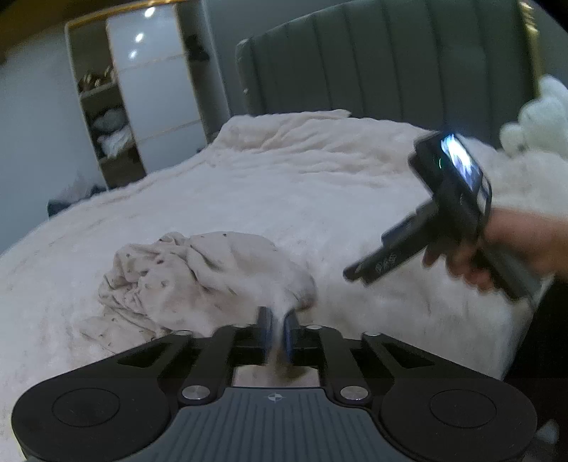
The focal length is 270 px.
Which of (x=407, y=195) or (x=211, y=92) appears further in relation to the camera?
(x=211, y=92)

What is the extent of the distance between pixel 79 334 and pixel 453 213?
0.54 meters

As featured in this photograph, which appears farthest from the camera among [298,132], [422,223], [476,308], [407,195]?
[298,132]

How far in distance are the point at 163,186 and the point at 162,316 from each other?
2.726ft

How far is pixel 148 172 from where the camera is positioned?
183.5 centimetres

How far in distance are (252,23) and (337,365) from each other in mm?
1941

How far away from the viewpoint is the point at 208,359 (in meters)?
0.08

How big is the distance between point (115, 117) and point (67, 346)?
199.0 centimetres

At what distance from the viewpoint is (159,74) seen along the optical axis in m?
1.58

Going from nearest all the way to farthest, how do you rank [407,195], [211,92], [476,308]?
[476,308] → [407,195] → [211,92]

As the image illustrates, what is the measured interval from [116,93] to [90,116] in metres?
0.28

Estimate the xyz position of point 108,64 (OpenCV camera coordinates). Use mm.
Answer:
(-1306, -1472, 1391)

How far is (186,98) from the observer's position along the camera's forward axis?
178.2 centimetres

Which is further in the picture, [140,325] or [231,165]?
[231,165]

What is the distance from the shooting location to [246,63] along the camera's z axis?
4.483ft

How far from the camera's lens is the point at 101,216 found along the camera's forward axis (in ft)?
2.96

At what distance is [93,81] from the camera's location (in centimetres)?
138.8

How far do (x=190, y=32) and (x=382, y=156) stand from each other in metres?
2.18

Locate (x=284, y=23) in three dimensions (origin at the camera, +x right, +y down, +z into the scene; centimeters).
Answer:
(5.4, -120.6, 101.8)

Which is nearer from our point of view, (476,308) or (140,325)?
(476,308)

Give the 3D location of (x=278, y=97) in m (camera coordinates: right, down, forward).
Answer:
(0.024, -0.920, 1.392)

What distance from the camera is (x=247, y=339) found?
9.8cm

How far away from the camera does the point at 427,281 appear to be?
1.012ft
